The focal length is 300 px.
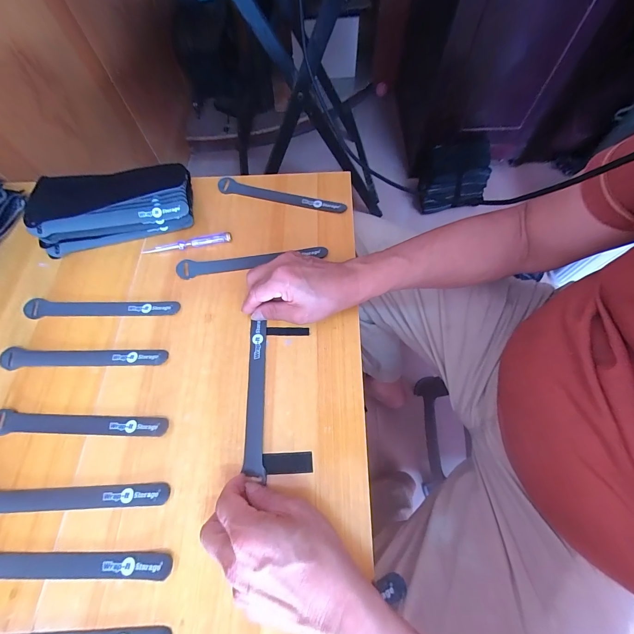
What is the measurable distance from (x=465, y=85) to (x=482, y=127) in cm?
16.0

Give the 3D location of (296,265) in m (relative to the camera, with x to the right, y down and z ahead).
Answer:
(-0.022, -0.054, 0.320)

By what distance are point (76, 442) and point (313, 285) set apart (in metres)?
0.304

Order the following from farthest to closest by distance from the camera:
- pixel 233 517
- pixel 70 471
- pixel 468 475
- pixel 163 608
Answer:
pixel 468 475
pixel 70 471
pixel 163 608
pixel 233 517

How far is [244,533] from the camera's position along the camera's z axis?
0.223m

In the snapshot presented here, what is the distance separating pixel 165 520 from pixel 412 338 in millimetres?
392

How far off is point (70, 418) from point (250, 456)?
20.7cm

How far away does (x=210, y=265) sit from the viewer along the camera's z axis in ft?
1.316

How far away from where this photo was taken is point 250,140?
46.95 inches

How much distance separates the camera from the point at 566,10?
0.767 meters

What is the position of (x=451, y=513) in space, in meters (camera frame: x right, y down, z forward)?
(0.160, 0.235, 0.360)

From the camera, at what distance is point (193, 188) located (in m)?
0.456

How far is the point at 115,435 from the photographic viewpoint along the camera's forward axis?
1.063 feet

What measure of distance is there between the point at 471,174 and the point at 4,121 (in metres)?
1.163

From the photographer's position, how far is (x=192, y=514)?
0.956ft

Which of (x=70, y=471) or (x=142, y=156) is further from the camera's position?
(x=142, y=156)

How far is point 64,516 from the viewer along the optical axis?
29.5 cm

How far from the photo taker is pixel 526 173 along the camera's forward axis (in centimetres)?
119.7

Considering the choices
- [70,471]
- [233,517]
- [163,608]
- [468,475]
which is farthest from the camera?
[468,475]

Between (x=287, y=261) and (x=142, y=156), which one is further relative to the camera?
(x=142, y=156)

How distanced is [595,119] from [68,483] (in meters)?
1.666

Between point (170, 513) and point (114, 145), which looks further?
point (114, 145)

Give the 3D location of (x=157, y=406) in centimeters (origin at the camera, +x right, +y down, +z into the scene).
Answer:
(-17.6, 10.0, 33.4)
